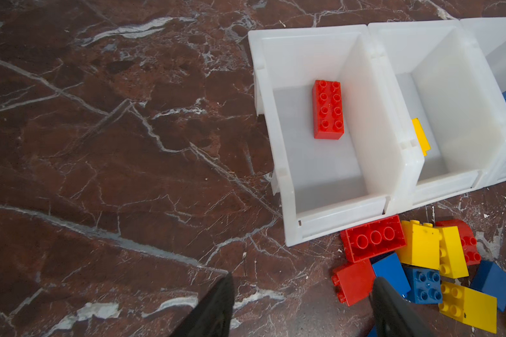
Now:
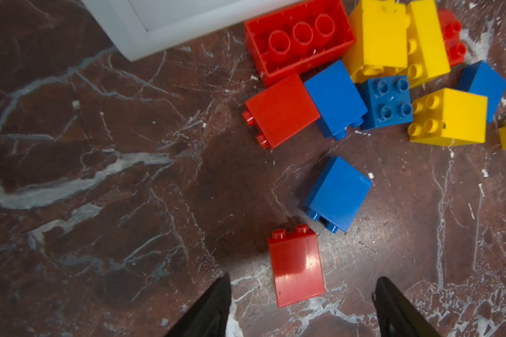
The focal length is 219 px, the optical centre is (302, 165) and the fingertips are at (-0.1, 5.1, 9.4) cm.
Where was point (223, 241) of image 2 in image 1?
out of view
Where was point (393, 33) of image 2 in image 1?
[431, 246]
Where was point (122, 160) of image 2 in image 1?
[258, 293]
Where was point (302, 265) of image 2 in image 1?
out of view
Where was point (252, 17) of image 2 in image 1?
[350, 227]
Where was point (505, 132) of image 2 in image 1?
out of view
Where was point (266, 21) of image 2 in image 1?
[357, 229]
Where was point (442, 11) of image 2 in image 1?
[463, 225]
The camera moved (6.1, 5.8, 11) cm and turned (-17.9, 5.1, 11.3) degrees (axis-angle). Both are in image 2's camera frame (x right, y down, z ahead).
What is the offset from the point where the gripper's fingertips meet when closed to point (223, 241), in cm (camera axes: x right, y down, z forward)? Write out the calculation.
In image 1: out of view, so can't triangulate
Depth by eye: about 14.4 cm
Right of the camera: about -5.2 cm
Down from the camera: about 4.7 cm
From the fingertips = (right, down, depth) - fingertips = (-5.2, 4.7, 14.4) - (-0.1, 5.1, 9.4) = (-5.1, -0.4, 5.0) cm
Would the fingertips close on that exact spot? no
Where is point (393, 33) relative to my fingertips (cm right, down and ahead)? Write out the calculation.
In image 1: (431, 246)
Lens distortion: small, but non-square pixels can throw off triangulation
Depth by eye: about 14.0 cm
Right of the camera: about 5.8 cm
Down from the camera: about -7.9 cm
From the fingertips = (right, down, depth) - fingertips = (5.8, -7.9, 14.0) - (-0.1, 5.1, 9.4) = (5.9, -13.0, 4.6) cm
Would the fingertips close on that exact spot? no
